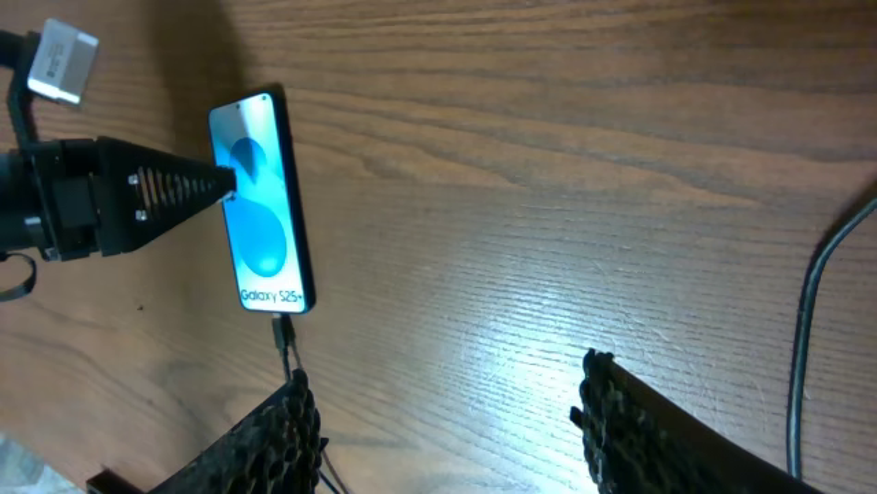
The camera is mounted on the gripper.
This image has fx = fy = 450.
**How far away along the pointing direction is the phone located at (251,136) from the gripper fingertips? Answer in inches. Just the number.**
9.5

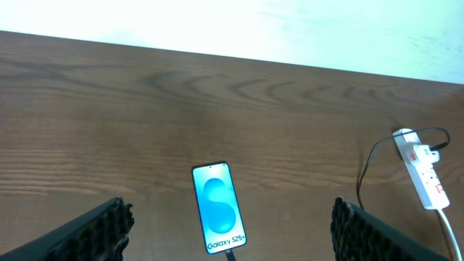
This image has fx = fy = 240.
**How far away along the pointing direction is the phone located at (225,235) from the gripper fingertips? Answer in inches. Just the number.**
8.8

